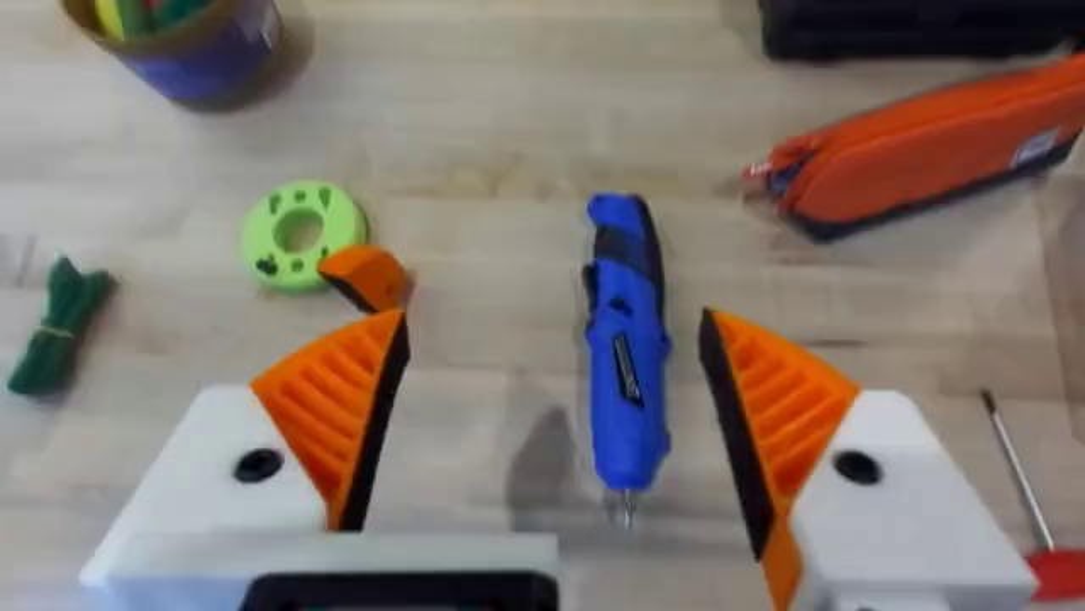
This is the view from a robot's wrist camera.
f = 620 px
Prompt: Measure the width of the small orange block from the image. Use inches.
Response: 1.6 inches

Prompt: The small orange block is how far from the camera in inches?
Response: 15.5 inches

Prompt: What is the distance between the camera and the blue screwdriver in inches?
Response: 15.2 inches

